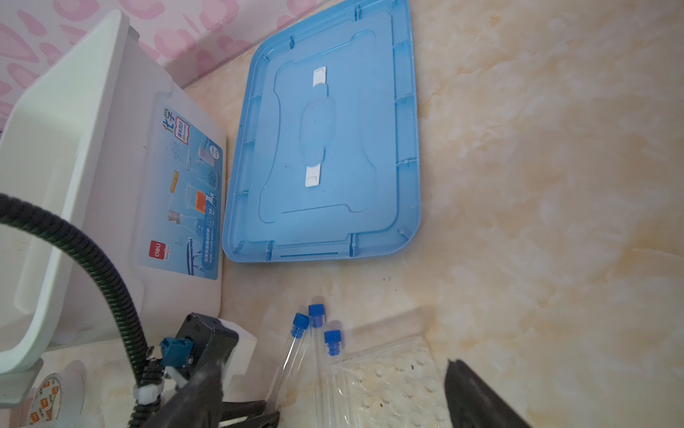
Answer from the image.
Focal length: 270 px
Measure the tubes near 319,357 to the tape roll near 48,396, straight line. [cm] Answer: 47.9 cm
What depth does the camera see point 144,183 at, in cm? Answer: 25.4 cm
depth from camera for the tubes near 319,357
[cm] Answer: 25.5 cm
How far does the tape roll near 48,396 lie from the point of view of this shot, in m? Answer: 0.389 m
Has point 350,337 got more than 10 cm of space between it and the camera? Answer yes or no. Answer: Yes
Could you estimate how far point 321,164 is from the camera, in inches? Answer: 12.6 in
